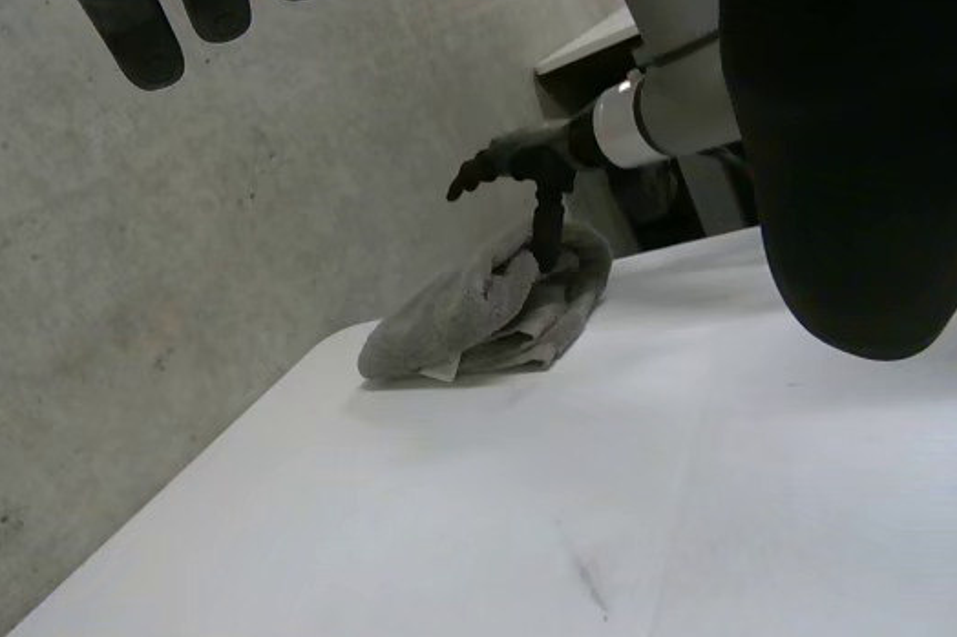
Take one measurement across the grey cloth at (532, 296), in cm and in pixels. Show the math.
Physical size ~ 22.9 cm
Edge pixels: (402, 376), (609, 250)
Size in the image = sqrt((609 - 402)**2 + (376 - 250)**2) = 242 px
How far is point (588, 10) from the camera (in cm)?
214.9
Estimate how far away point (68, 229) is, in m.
0.710
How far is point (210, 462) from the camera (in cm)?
73.0
